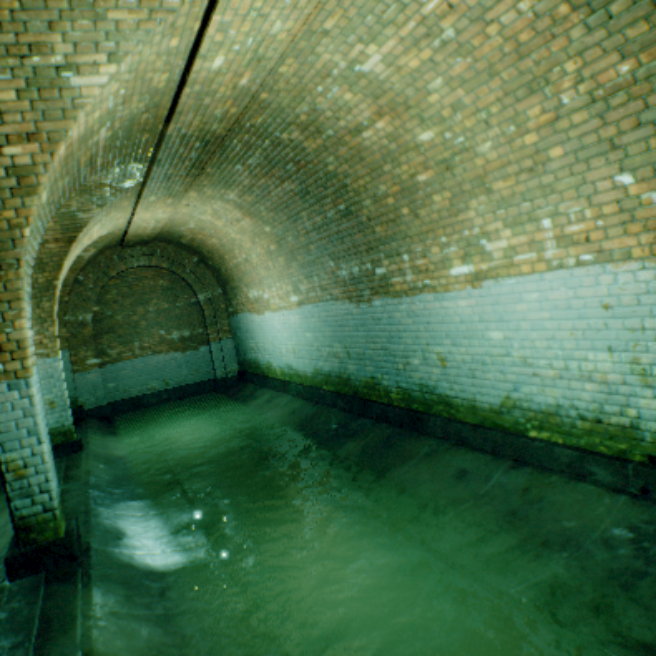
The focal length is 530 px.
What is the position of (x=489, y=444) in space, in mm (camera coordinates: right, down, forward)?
(1740, 1285, 6170)

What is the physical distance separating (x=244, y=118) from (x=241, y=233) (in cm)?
480

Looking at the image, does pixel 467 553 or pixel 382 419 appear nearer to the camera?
pixel 467 553

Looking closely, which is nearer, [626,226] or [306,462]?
[626,226]

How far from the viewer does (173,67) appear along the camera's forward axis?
15.4ft

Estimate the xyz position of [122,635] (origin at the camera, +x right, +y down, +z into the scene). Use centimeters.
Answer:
(-152, 225, 376)

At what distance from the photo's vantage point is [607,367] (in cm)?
480

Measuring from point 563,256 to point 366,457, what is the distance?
12.6ft

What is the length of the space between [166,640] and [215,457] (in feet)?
18.1

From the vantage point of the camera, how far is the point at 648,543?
423cm

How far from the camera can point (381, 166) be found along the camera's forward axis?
251 inches

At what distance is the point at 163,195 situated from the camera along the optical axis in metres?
9.04

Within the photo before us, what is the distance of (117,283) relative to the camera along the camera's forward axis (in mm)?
14487

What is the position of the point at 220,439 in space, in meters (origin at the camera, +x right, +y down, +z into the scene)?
(-2.23, 2.25, 10.59)

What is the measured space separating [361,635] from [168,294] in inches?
494

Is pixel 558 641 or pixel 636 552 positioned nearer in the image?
pixel 558 641

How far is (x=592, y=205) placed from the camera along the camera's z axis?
4.54m

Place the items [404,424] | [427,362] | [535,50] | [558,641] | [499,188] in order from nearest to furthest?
[558,641] < [535,50] < [499,188] < [427,362] < [404,424]

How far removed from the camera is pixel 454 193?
5.78 m

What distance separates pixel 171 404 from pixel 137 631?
11.6 m

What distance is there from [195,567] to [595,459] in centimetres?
380

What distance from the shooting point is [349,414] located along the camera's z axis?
8945 mm

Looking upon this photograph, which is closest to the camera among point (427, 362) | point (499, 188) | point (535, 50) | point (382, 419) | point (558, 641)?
point (558, 641)
